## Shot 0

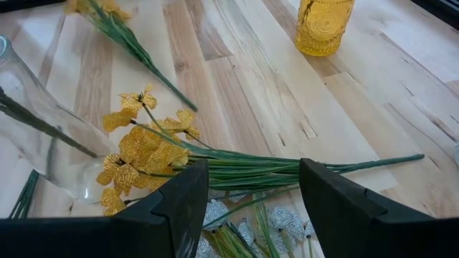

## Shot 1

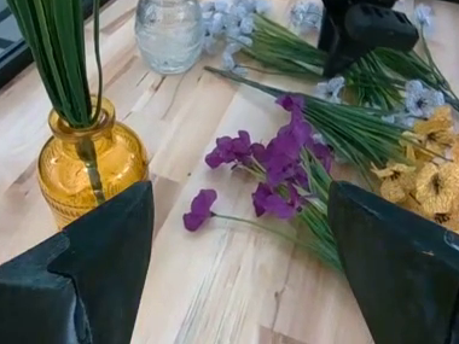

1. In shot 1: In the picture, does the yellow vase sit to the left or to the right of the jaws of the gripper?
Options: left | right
left
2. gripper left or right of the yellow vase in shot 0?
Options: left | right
left
